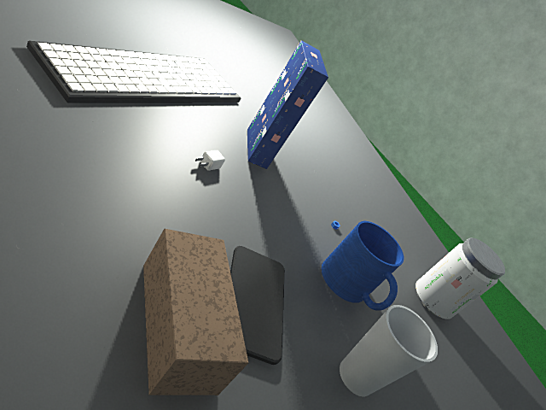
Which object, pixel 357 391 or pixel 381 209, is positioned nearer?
pixel 357 391

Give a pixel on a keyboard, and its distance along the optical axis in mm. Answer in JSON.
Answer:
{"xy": [129, 75], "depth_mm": 750}

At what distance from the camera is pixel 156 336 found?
43.1cm

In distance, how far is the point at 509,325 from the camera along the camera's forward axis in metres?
2.509

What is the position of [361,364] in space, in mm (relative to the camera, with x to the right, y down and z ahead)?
(100, 180, 522)

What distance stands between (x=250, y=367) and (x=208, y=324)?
0.335ft

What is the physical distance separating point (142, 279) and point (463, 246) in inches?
19.04

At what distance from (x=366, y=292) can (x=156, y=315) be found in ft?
1.047

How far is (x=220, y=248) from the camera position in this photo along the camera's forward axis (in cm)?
50.1

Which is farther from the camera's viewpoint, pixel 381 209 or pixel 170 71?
pixel 381 209

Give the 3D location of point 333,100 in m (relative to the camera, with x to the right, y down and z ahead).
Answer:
(0.162, -0.277, 1.221)

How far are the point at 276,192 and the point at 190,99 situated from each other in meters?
0.231

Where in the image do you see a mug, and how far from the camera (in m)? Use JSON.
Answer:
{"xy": [363, 267], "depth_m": 0.620}

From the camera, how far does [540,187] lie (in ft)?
8.704

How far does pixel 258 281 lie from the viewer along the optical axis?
1.905ft

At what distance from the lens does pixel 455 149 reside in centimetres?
296.8

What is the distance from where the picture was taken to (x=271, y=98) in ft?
2.587

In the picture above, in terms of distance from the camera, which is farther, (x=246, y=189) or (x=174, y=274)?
(x=246, y=189)

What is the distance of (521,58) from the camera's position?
266.6 cm
